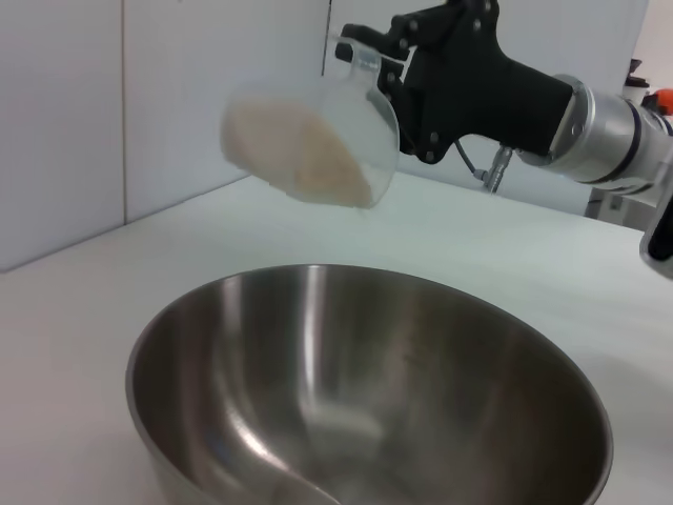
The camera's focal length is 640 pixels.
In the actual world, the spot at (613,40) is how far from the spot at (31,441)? around 75.3 cm
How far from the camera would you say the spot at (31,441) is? around 36.3 cm
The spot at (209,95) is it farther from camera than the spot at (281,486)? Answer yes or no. yes
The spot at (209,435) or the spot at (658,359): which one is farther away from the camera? the spot at (658,359)
